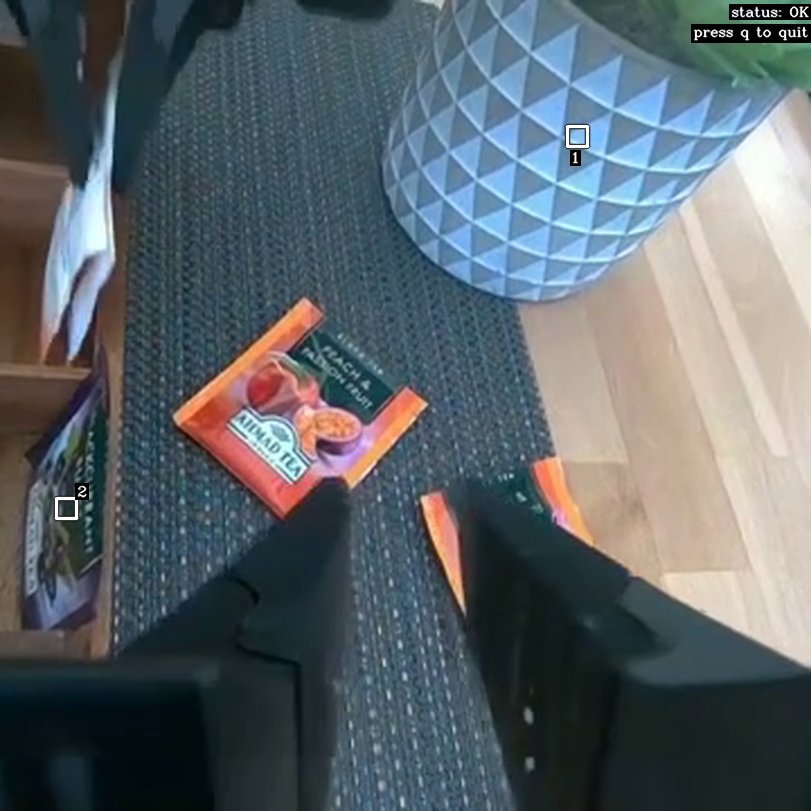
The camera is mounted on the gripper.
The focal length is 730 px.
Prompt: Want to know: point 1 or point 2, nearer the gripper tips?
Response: point 2

